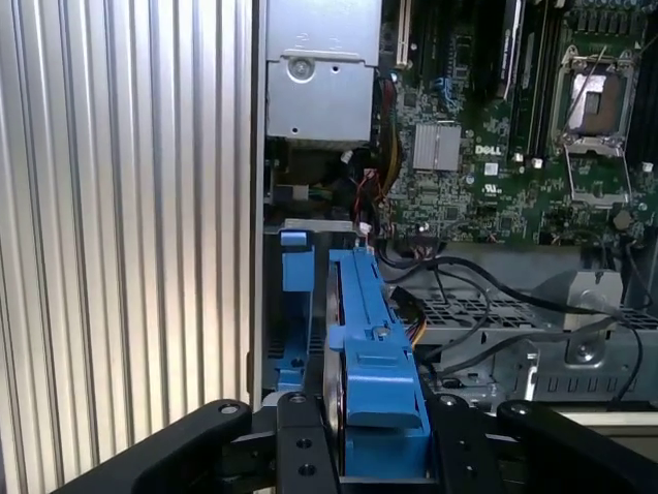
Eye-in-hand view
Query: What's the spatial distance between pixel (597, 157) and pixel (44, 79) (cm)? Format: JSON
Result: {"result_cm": 53.8}
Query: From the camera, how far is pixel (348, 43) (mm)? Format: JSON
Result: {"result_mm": 237}
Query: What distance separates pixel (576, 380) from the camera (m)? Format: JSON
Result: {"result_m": 0.352}
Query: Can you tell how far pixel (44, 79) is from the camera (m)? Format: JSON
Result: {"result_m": 0.379}
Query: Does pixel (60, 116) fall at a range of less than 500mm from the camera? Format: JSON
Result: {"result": true}
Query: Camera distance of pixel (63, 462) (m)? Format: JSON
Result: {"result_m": 0.446}
